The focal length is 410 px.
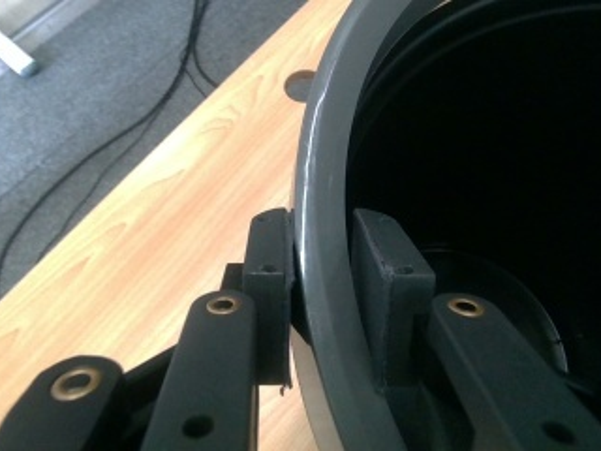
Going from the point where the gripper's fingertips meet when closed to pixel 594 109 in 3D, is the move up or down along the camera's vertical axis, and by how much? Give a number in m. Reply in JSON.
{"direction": "up", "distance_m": 0.061}

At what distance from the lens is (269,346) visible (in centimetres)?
7.8

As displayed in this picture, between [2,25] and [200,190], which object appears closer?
[200,190]

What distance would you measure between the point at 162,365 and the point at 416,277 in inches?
1.82

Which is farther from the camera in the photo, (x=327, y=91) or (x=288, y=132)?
(x=288, y=132)

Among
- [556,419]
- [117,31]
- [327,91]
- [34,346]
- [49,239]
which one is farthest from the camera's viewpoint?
[117,31]

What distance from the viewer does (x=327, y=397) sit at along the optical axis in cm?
7.6

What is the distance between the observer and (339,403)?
75 millimetres

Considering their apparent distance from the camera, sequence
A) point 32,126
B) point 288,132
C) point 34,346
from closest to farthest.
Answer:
point 34,346
point 288,132
point 32,126

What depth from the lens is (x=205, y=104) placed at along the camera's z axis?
480mm

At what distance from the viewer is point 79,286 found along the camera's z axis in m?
0.399

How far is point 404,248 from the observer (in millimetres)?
82

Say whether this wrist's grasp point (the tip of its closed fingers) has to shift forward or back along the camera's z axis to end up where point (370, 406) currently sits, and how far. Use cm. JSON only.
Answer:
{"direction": "back", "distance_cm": 3.8}

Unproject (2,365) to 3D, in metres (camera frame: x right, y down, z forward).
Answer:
(-0.283, 0.133, 0.372)

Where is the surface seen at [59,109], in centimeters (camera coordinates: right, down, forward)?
(-76.1, -36.5, 124.6)

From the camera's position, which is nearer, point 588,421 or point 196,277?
point 588,421

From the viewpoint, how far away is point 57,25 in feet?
4.567

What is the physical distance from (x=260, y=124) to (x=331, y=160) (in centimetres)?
39.0

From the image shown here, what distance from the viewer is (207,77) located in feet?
4.161

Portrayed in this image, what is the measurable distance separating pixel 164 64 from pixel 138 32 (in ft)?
0.611

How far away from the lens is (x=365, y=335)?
0.083 metres

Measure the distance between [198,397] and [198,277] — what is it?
358mm

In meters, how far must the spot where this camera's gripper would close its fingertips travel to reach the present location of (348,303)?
0.032

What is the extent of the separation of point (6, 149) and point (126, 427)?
1.457 metres

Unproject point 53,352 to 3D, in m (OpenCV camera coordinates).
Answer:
(-0.235, 0.120, 0.375)

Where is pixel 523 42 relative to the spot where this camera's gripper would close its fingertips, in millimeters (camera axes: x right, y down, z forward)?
(88, -84, 59)

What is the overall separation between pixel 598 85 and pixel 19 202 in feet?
4.357
